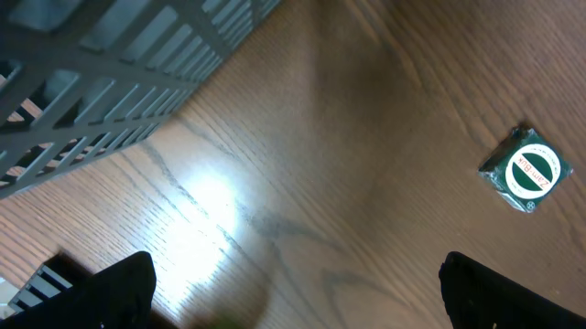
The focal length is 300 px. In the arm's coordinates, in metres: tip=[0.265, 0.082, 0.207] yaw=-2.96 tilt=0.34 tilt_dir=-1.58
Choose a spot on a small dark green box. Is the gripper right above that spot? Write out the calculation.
Small dark green box: at (526, 168)
Where the gripper would land: (280, 172)
Gap right in the image ≈ 0.247 m
Gap up in the image ≈ 0.007 m
Image right, in the arm's axes = (cos(yaw), sin(yaw)) = (cos(-2.96), sin(-2.96)) = (-0.984, -0.181)
Image up, in the arm's axes = (-sin(yaw), cos(yaw)) = (0.181, -0.984)
Move = gap right * image right + gap up * image up = 0.247 * (-0.984, -0.181) + 0.007 * (0.181, -0.984) = (-0.242, -0.052) m
New position = tip + move = (0.265, 0.082) + (-0.242, -0.052) = (0.023, 0.030) m
Length of the move = sqrt((-0.242)^2 + (-0.052)^2) = 0.248 m
Lined up (within 0.02 m)? 0.248 >= 0.02, so no
